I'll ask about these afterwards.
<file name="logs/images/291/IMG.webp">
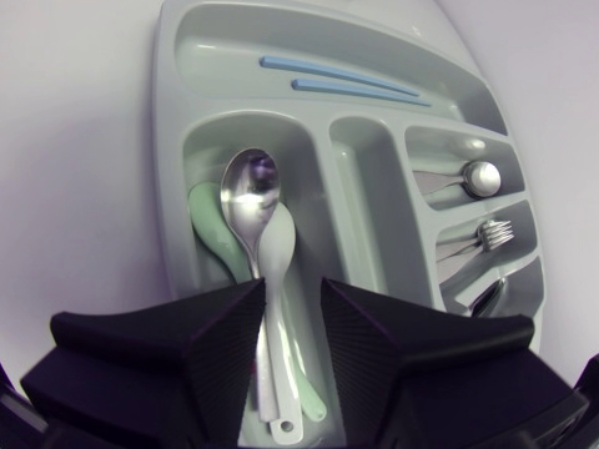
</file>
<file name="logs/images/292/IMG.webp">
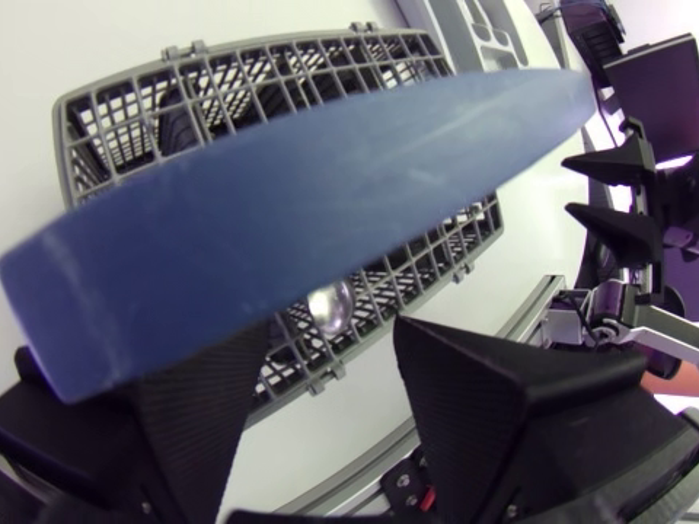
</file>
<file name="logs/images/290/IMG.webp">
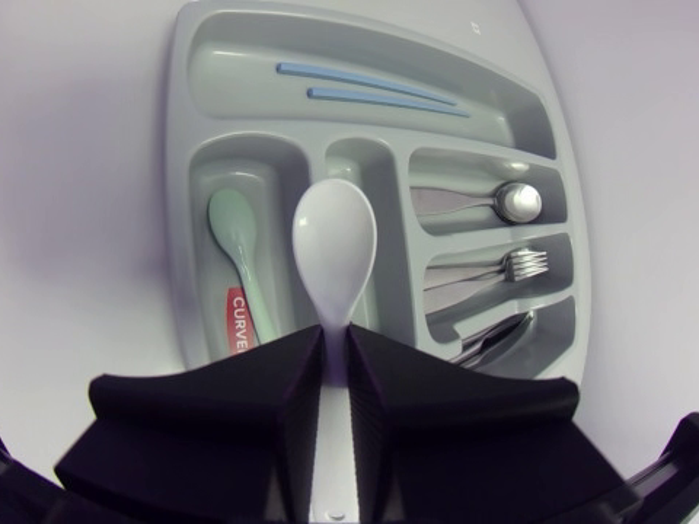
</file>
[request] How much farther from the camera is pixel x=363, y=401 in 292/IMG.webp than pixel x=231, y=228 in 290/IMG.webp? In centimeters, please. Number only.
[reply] 12.7
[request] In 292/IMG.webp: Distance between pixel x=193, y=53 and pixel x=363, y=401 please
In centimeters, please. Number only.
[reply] 29.9
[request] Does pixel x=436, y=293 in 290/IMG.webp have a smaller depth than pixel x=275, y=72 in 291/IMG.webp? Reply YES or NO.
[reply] NO
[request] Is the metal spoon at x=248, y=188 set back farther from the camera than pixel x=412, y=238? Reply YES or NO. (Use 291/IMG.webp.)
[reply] NO
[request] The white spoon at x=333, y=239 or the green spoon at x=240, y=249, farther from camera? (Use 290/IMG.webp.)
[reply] green spoon
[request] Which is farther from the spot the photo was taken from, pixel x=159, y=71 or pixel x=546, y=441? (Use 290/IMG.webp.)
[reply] pixel x=159, y=71
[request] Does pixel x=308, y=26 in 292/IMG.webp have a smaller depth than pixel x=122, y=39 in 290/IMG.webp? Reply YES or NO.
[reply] NO
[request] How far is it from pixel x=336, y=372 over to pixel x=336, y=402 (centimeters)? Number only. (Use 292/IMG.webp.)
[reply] 16.4
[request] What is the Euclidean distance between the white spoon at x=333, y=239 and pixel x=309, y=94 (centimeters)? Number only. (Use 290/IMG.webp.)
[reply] 13.9
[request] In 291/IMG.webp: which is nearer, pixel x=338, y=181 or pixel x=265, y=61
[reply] pixel x=338, y=181
